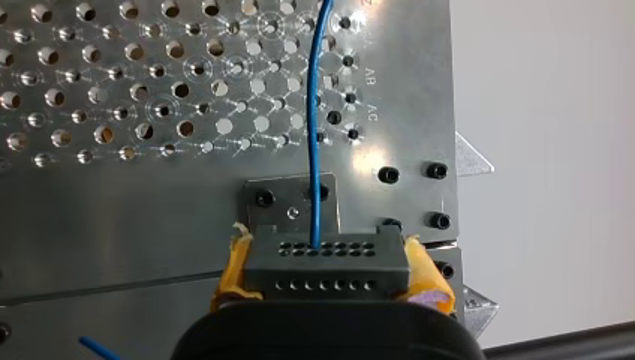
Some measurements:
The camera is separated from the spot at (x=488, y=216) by 11.9 inches.
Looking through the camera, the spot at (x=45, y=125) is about 8.8 inches away.
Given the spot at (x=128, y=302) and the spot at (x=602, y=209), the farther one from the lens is the spot at (x=602, y=209).
